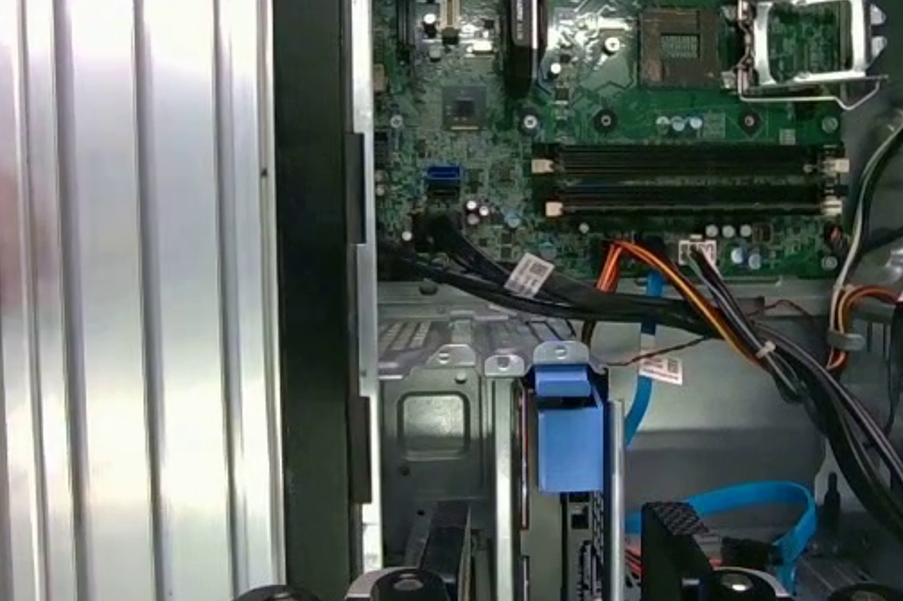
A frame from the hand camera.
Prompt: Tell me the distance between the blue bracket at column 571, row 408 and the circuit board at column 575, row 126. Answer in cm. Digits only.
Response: 17.9

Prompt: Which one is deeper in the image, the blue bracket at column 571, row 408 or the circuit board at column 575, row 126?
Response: circuit board

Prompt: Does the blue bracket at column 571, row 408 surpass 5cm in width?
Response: No.

